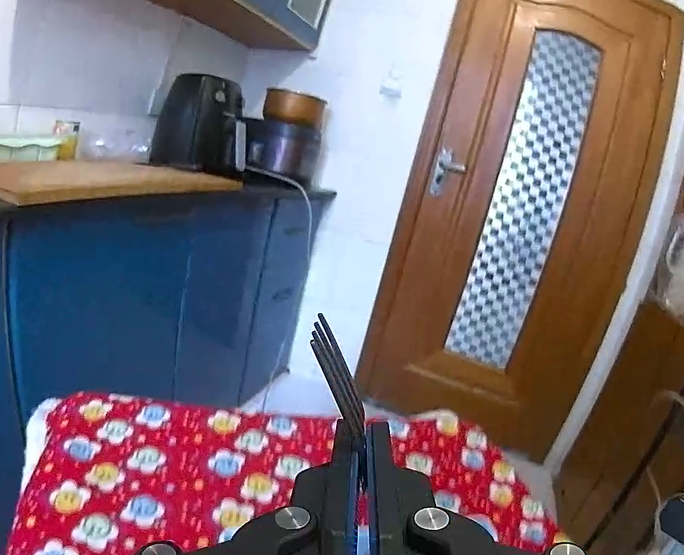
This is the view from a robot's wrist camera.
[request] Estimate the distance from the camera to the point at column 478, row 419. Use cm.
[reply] 157.9
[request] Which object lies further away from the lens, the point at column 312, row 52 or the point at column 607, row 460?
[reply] point at column 312, row 52
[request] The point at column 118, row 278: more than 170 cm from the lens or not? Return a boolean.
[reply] False
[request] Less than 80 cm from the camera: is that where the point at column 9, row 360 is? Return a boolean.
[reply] True
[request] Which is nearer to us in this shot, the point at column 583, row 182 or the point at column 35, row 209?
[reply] point at column 35, row 209
